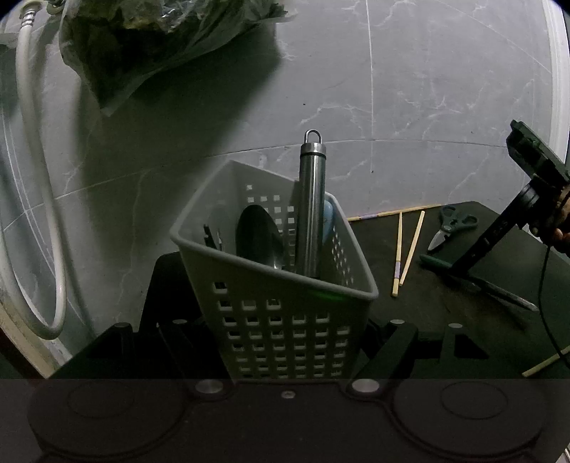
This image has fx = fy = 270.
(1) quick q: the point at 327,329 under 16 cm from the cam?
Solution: Yep.
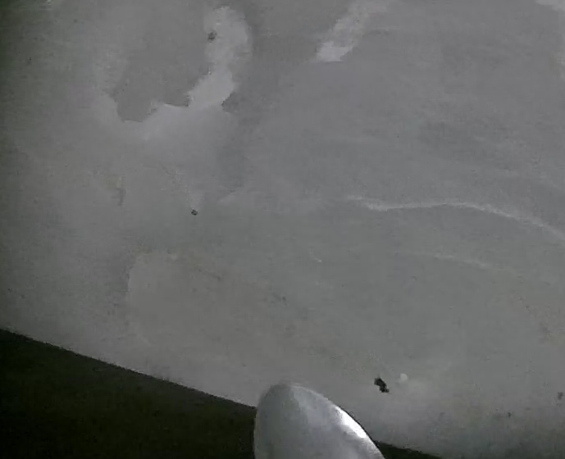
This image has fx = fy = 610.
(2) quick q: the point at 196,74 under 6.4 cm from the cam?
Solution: Nope.
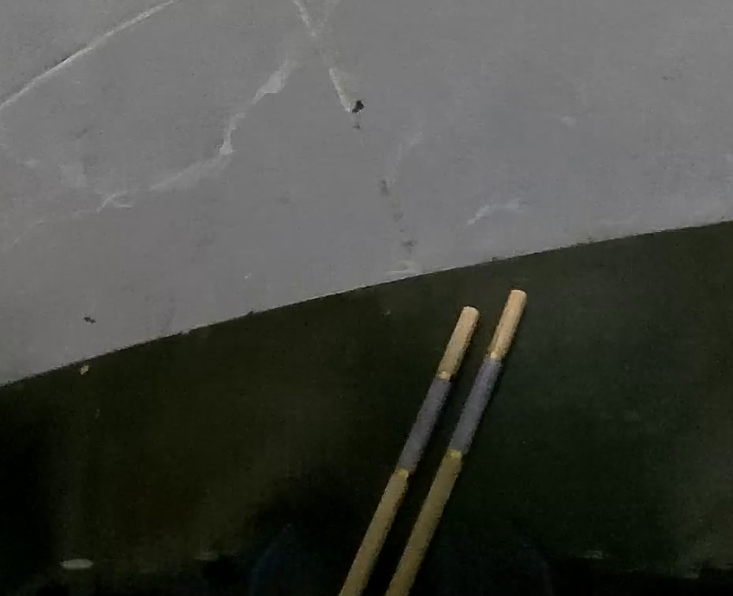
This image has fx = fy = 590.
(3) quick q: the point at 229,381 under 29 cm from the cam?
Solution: Yep.
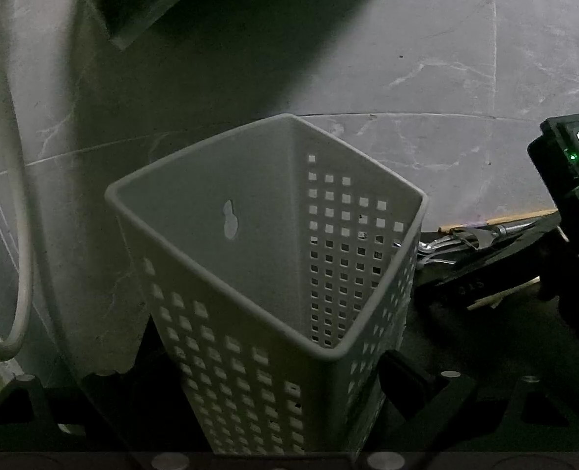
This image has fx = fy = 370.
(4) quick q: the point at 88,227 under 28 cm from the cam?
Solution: Nope.
